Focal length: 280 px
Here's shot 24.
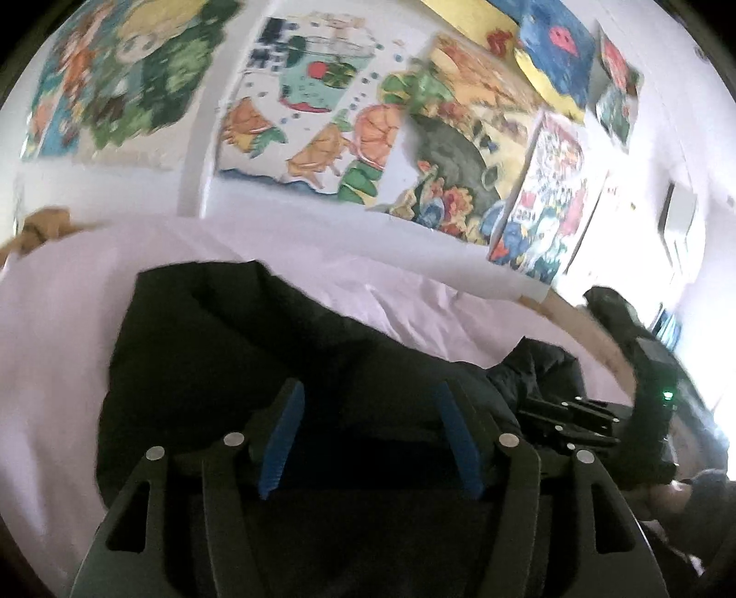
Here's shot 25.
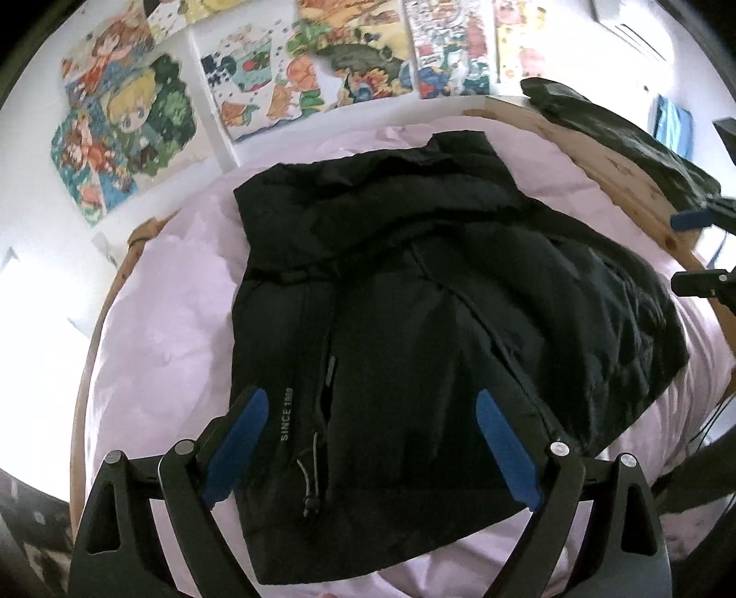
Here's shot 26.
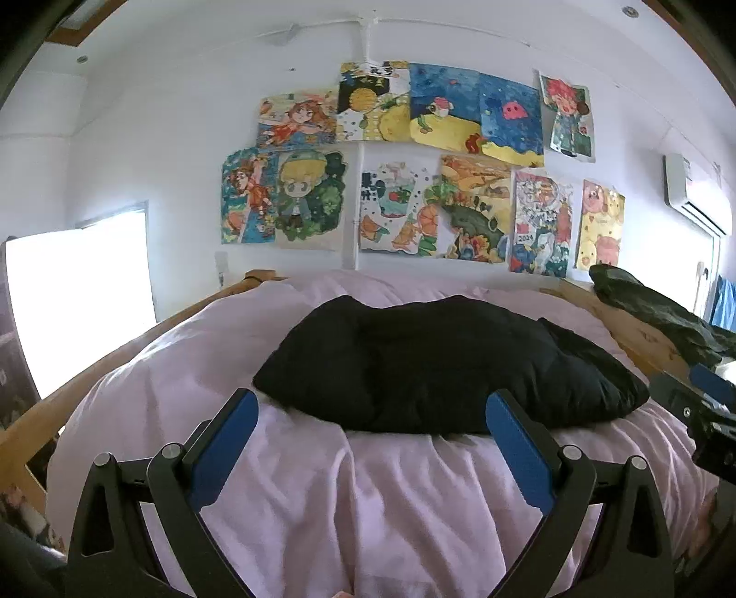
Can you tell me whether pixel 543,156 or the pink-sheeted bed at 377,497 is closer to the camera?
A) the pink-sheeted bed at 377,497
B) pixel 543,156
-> A
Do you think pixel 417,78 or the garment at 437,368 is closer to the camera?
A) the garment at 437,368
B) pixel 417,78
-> A
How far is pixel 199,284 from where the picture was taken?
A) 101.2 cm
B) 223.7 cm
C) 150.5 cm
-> A
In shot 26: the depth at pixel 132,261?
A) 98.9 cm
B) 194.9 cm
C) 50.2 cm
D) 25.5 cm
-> A
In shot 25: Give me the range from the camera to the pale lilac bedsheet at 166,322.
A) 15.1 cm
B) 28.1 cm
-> B
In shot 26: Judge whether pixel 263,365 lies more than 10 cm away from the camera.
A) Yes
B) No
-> A
